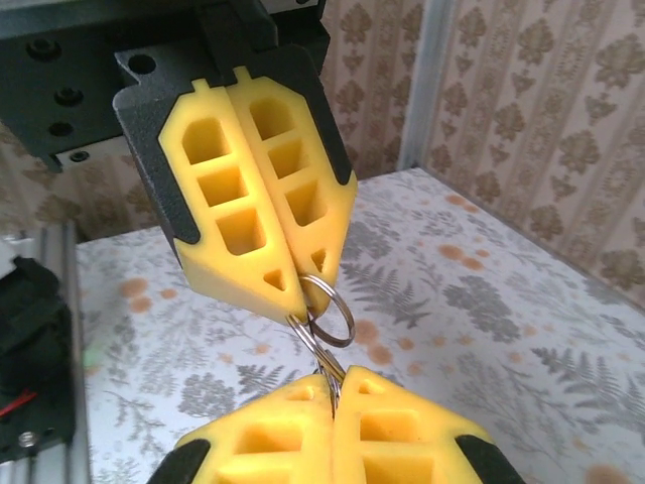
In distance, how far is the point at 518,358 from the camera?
490mm

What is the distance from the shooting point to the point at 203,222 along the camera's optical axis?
0.303 ft

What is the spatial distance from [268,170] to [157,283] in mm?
527

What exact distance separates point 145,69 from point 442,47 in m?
0.85

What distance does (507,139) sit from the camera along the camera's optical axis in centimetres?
74.1

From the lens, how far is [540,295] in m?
0.58

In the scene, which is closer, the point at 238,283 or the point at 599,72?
the point at 238,283

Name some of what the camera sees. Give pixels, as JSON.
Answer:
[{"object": "keyring", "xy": [314, 346]}]

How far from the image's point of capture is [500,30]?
69.5 centimetres

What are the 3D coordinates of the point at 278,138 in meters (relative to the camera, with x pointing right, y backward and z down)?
(-0.012, -0.101, -0.026)

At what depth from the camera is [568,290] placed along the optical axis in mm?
595

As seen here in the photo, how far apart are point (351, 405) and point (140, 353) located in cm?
47.0

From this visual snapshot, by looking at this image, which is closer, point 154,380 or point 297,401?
point 297,401

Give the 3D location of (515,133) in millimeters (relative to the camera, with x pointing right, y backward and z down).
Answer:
(351, -723, -200)

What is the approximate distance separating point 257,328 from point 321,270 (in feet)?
1.40

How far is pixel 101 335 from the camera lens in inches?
19.25

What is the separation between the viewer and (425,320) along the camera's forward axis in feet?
1.76

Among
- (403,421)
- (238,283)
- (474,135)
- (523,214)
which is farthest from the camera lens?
(474,135)
